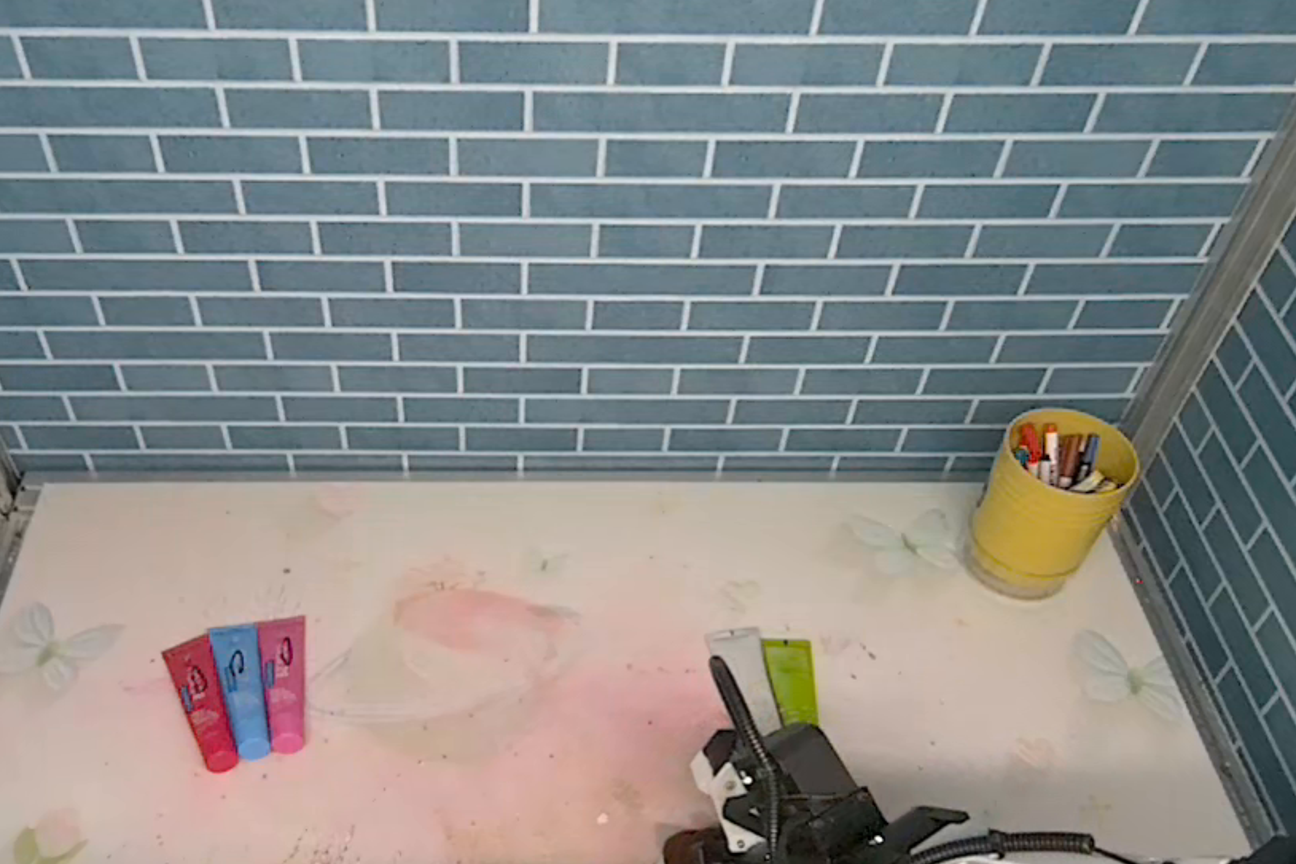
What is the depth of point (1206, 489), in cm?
112.9
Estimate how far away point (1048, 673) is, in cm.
109.2
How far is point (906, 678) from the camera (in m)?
1.078
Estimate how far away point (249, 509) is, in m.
1.216
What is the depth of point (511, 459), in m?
1.262
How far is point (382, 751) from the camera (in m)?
1.025
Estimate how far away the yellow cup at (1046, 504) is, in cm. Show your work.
Endpoints: (982, 483), (1110, 526)
Real size ≈ 11.7 cm
Apparent size = √((1110 − 982)² + (526 − 483)²) = 135 px
Focal length ≈ 1170 px
Distance from the camera = focal length × real size / apparent size = 1170 × 11.7 / 135 = 101.4 cm
